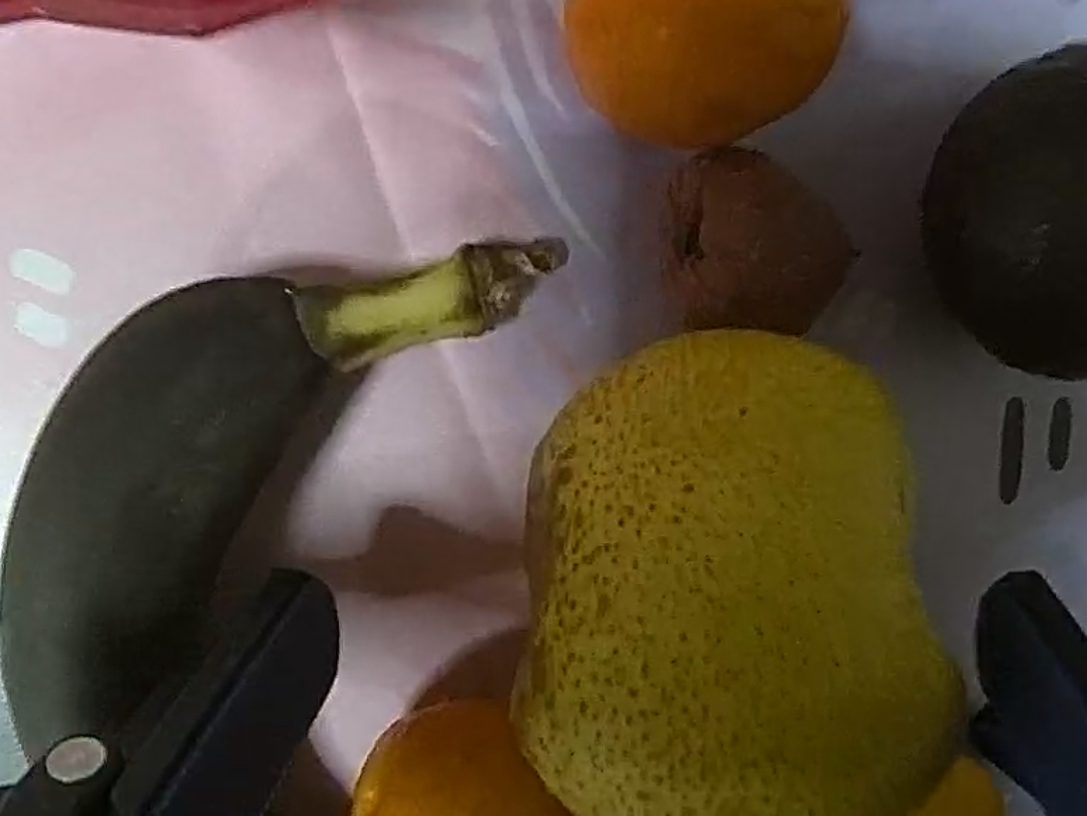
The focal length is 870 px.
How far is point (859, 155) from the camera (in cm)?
16.0
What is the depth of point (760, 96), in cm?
11.9
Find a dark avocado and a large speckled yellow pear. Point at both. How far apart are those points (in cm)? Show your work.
Dark avocado: at (1079, 190), depth ≈ 11.7 cm
Large speckled yellow pear: at (736, 692), depth ≈ 8.0 cm
Offset across the image ≈ 8.0 cm
Depth offset = 11.7 − 8.0 = 3.7 cm
Total distance = √(offset across the image² + depth offset²) = √(8.0² + 3.7²) = 8.8 cm
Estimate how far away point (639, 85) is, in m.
0.117
